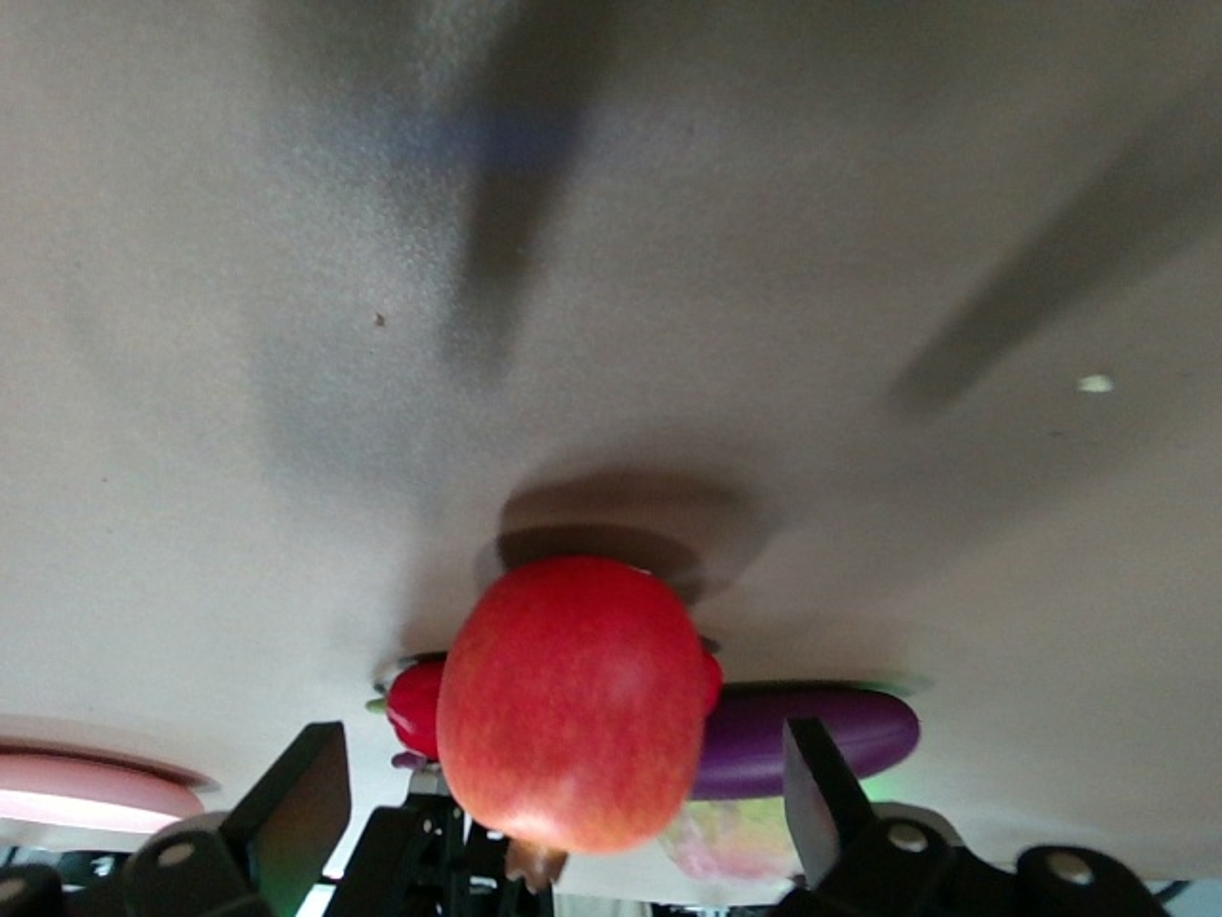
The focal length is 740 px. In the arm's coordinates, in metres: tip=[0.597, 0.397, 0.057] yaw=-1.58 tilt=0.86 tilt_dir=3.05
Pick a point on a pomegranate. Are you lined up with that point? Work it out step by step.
Pomegranate: pixel (575, 698)
Where the gripper would land, going straight down: (578, 634)
Gap right in the picture ≈ 0.001 m
Gap up in the picture ≈ -0.007 m
Picture right, in the arm's axes = (cos(yaw), sin(yaw)) = (cos(-1.58), sin(-1.58)) = (-0.009, -1.000)
Picture up, in the arm's axes = (-sin(yaw), cos(yaw)) = (1.000, -0.009)
Move = gap right * picture right + gap up * picture up = 0.001 * (-0.009, -1.000) + (-0.007) * (1.000, -0.009) = (-0.007, -0.001) m
New position = tip + move = (0.597, 0.397) + (-0.007, -0.001) = (0.590, 0.396) m
Length of the move = sqrt((-0.007)^2 + (-0.001)^2) = 0.007 m
Lined up (within 0.02 m)? 0.007 < 0.02, so yes
